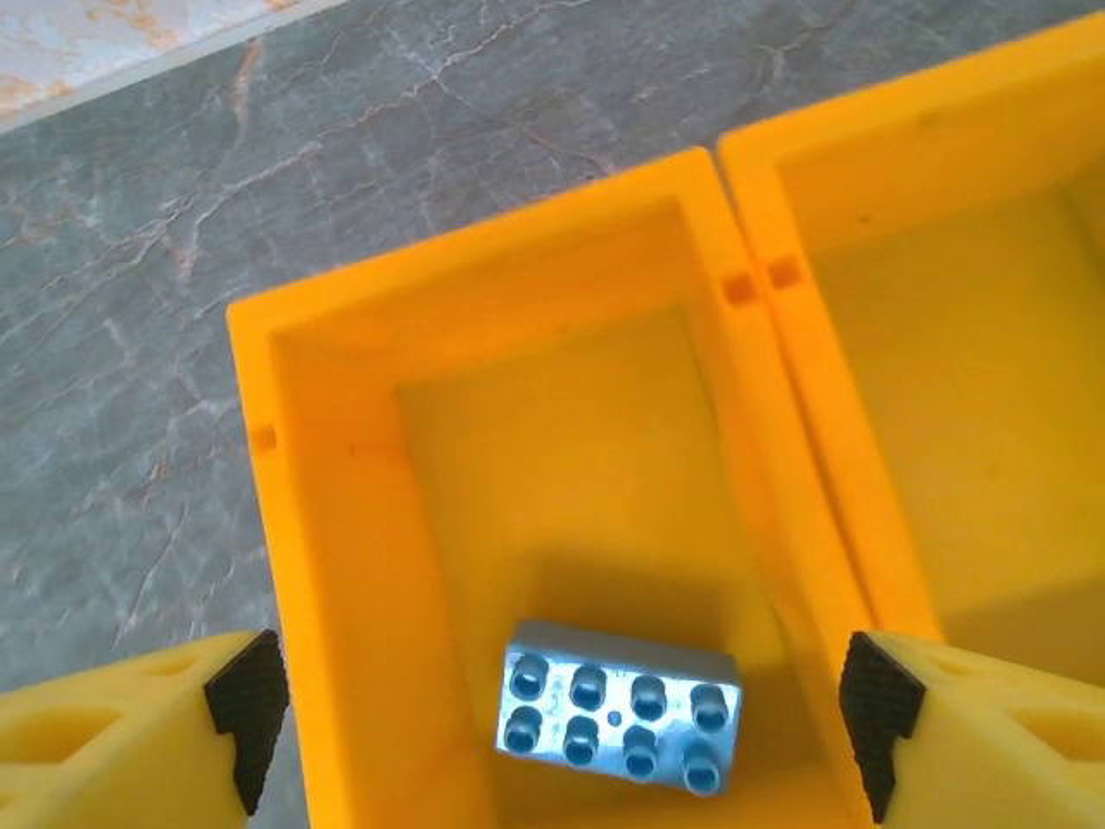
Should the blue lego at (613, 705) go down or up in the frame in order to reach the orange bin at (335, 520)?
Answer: up
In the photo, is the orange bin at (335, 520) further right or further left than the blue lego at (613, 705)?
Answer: left
